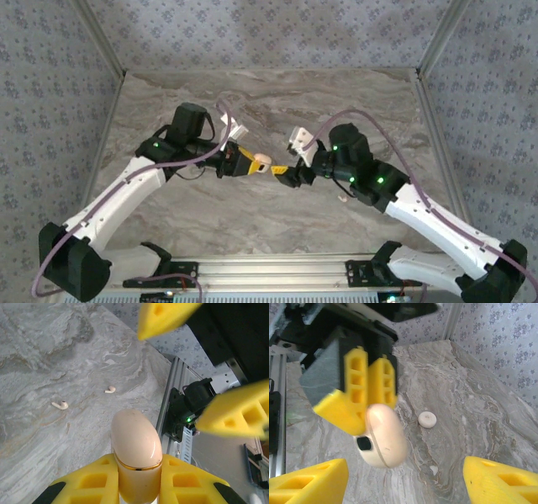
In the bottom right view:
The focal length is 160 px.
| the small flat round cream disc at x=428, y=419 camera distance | 17in. |
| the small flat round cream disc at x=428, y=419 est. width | 2in. |
